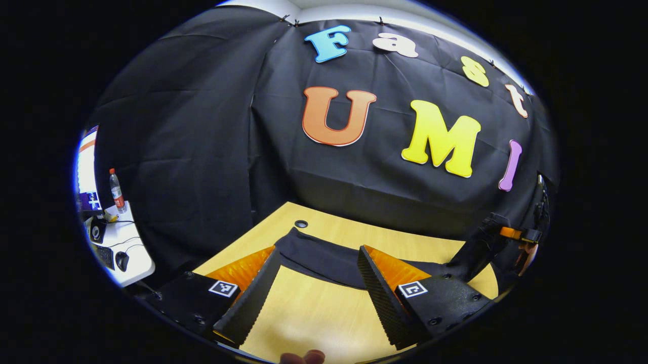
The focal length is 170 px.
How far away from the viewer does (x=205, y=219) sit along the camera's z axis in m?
0.68

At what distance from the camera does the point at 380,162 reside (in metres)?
0.62

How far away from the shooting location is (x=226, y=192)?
73.2cm

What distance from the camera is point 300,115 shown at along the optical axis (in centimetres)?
68.0

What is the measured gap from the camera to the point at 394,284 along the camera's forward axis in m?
0.07

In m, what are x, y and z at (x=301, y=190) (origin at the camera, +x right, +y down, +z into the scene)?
(-0.105, 0.028, 0.776)

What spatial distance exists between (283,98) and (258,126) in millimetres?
209

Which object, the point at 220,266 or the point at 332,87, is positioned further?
the point at 332,87

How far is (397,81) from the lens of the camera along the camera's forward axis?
1.589 ft

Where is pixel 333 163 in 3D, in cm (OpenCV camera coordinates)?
(4.6, -10.8, 68.1)

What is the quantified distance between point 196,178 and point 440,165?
1.09 m

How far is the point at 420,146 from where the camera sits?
54.1cm

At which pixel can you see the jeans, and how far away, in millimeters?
(324, 260), 432 millimeters

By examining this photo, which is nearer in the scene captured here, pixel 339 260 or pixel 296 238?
pixel 339 260

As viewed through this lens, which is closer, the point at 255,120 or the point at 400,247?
the point at 400,247

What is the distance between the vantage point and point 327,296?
1.008 feet

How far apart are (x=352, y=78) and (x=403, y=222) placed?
775 mm

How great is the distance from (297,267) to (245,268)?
348 millimetres
